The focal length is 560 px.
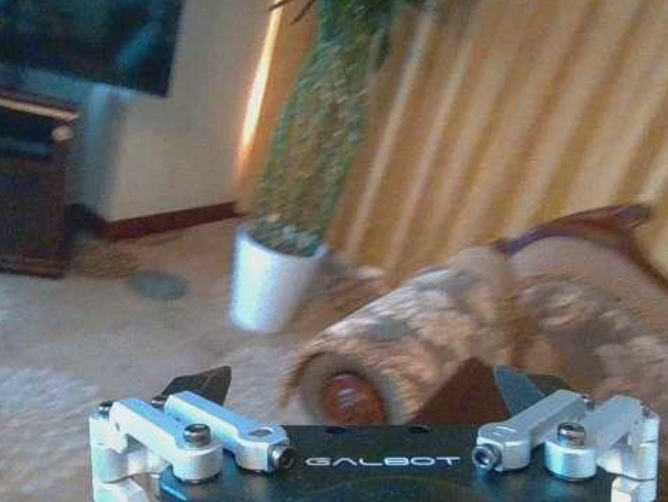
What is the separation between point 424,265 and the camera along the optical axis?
251.8 centimetres

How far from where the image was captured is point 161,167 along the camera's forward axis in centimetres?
247.9

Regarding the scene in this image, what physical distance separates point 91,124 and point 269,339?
1153 mm

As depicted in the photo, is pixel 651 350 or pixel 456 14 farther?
pixel 456 14

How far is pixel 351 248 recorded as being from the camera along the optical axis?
8.840 feet

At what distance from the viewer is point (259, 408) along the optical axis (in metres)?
1.710

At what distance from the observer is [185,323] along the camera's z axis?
201.2 centimetres

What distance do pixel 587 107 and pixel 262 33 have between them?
147.5 centimetres

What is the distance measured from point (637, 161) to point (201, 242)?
1.857 meters

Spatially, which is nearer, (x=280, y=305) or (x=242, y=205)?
(x=280, y=305)

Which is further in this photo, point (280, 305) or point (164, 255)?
point (164, 255)

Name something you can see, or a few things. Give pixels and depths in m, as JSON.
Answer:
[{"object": "white-potted plant", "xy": [280, 272], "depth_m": 2.007}]

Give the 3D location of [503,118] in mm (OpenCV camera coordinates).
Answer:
(683, -532, 2244)

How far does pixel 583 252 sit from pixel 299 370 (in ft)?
3.229

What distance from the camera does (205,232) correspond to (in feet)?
9.017

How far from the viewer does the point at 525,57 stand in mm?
2150

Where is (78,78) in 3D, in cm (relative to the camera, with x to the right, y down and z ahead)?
(-85.7, -57.8, 187.0)

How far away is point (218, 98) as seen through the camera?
258.1 cm
